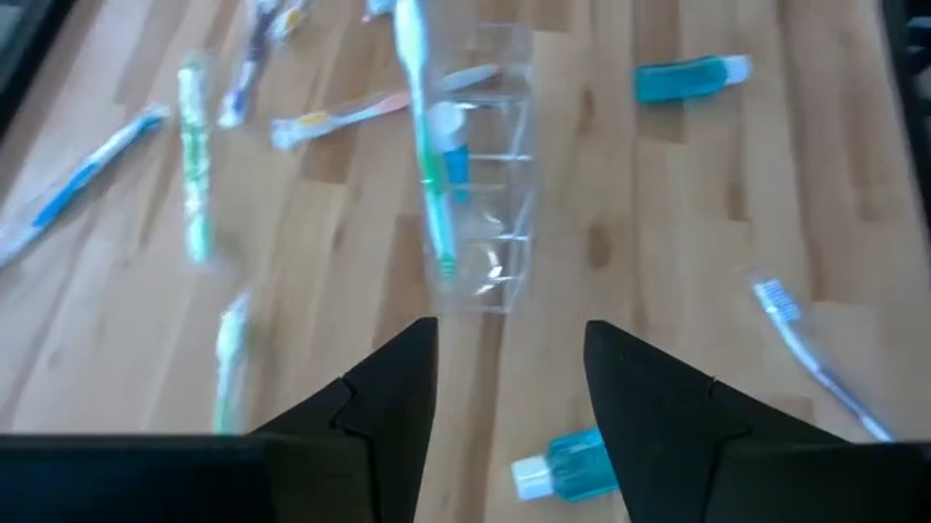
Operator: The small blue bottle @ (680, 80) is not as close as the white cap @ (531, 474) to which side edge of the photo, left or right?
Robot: left
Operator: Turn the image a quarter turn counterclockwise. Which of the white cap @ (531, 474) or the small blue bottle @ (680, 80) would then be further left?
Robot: the small blue bottle
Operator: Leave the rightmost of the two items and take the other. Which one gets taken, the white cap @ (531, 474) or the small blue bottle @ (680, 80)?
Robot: the white cap
